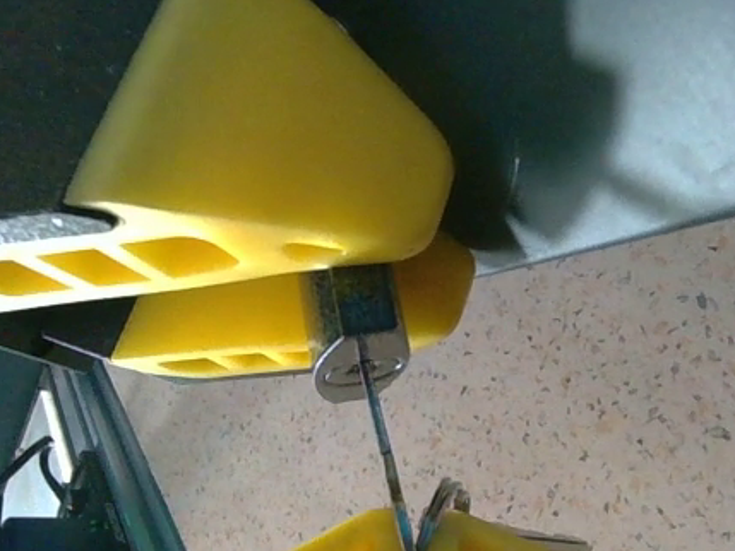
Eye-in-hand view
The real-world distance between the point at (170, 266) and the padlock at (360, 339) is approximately 2.6 cm.
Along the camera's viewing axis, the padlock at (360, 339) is 9.0 cm out.
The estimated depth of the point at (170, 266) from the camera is 8.1 cm.
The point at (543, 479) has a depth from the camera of 21.8 cm.
